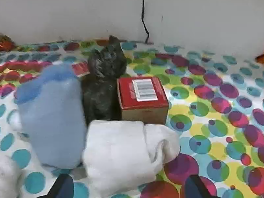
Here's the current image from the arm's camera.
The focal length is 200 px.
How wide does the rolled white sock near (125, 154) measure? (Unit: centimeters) It measures about 7.3 cm.
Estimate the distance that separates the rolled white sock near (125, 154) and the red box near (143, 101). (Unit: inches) Estimated: 2.3 in.
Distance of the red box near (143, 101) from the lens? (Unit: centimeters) It's 18.2 cm away.
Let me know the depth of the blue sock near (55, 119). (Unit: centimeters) Looks like 16.0 cm.
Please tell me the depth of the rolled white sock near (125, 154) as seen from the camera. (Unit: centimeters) Roughly 14.4 cm.
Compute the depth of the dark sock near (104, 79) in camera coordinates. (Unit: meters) About 0.201 m from the camera.
